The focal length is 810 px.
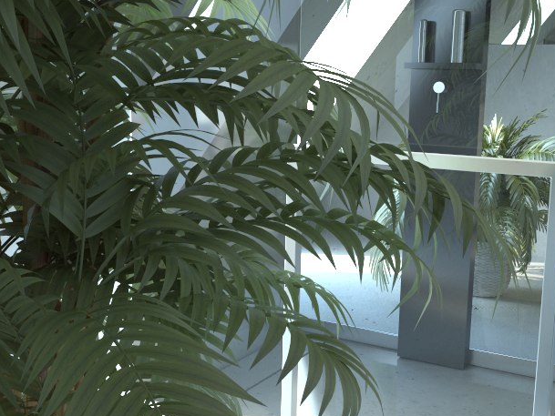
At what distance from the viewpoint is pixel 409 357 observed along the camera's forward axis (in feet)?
6.45

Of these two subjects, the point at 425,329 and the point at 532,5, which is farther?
the point at 425,329

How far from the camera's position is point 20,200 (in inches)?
36.6

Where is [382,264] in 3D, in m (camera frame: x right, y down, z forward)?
(0.25, 0.14, 1.97)

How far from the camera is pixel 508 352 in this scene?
6.04 ft

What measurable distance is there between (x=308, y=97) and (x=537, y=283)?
107cm

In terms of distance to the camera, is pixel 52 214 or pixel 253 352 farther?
pixel 253 352

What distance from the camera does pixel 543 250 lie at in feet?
5.82

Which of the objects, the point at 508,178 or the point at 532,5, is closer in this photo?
the point at 532,5

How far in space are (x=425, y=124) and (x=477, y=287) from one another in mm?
392

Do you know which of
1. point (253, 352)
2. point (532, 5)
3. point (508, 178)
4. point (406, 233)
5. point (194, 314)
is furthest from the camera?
point (253, 352)

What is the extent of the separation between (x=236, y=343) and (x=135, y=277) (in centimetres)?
146

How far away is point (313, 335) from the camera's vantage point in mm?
751

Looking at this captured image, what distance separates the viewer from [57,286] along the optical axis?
0.79 meters

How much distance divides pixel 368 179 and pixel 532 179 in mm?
1071

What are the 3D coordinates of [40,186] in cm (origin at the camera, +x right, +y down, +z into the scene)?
(-23, -2, 76)

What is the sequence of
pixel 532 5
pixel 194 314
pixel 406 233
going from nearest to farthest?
1. pixel 532 5
2. pixel 194 314
3. pixel 406 233

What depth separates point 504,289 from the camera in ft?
5.99

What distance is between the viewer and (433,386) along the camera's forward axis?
76.5 inches

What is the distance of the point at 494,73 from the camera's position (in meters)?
1.78

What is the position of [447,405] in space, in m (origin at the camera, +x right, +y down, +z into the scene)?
(0.40, 0.47, 1.93)

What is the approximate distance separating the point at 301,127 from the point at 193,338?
24cm

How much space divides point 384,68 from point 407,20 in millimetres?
122
